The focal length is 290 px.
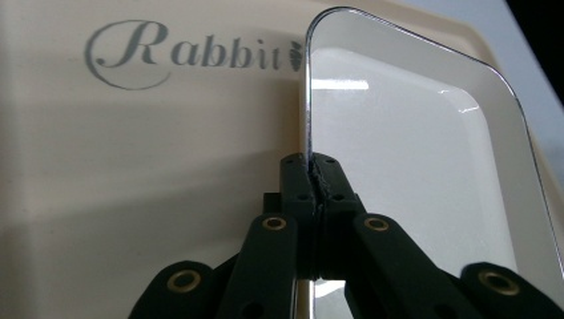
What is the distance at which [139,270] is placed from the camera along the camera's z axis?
9.5 cm

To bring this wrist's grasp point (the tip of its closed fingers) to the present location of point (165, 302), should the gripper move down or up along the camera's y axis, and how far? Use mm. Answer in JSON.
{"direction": "down", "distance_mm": 18}

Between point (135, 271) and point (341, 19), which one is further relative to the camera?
point (341, 19)

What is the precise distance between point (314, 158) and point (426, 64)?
0.433ft

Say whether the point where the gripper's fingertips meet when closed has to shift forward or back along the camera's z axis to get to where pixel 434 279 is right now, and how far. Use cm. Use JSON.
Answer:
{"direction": "back", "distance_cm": 6.1}

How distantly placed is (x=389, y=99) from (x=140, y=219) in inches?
5.87

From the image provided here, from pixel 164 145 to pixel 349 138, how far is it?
8.9cm

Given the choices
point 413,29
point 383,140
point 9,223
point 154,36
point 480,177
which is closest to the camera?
point 9,223

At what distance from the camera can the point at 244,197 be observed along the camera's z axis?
122 mm

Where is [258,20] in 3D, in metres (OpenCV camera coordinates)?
(-0.013, -0.076, 0.158)

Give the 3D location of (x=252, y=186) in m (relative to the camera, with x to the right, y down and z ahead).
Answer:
(-0.013, 0.012, 0.125)

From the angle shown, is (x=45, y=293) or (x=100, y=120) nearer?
(x=45, y=293)

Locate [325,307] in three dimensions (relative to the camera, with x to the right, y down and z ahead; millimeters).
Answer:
(14, 49, 96)

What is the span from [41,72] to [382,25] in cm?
15.4

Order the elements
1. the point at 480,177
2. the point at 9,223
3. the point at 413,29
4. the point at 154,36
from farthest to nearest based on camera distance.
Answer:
1. the point at 413,29
2. the point at 480,177
3. the point at 154,36
4. the point at 9,223

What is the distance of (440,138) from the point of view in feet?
0.611

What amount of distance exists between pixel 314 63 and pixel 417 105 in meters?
0.077

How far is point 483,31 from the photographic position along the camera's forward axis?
350 millimetres

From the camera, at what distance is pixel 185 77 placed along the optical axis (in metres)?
0.126

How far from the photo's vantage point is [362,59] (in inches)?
6.90

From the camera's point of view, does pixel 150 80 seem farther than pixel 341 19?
No

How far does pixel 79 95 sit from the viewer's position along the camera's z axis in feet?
0.337

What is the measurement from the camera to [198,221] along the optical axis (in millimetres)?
110

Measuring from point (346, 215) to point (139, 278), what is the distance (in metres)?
0.071

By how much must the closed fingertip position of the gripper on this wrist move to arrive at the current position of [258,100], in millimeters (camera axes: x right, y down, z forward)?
(-21, -36, 28)

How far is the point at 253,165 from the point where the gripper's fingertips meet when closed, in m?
0.028

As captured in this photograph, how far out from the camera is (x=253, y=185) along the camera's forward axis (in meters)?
0.126
